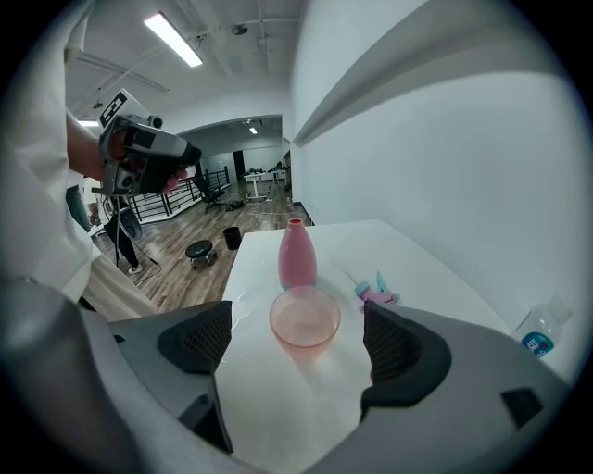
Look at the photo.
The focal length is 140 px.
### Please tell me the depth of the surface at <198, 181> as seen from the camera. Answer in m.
3.12 meters

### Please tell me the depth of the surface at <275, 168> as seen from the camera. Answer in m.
4.95 meters

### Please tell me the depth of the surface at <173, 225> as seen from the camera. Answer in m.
2.96 meters

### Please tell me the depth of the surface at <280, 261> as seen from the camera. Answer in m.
0.28 meters

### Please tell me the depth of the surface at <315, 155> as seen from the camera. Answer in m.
1.80 meters

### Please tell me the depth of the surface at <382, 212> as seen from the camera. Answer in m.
0.65 meters

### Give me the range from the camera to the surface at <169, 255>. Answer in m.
1.80 meters

